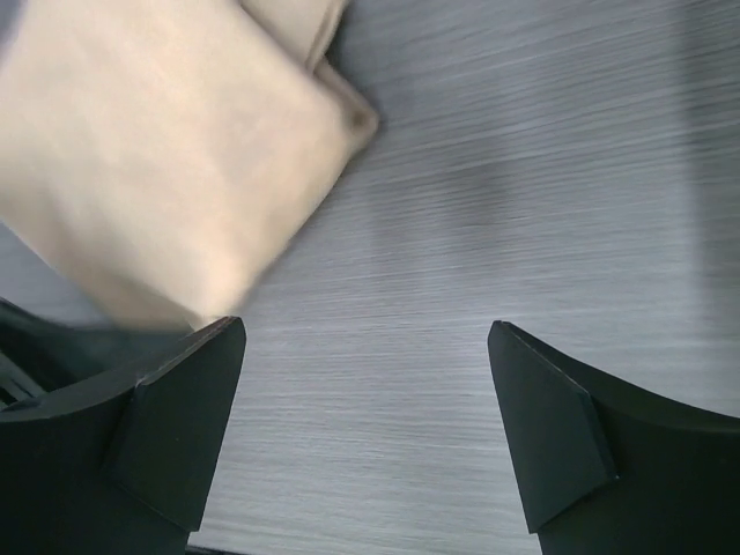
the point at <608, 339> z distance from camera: 238 mm.
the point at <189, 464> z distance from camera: 108 mm.
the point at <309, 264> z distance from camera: 285 mm.
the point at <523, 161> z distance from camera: 229 mm.
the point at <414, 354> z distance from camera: 278 mm.
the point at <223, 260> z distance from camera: 267 mm.
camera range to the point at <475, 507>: 292 mm.
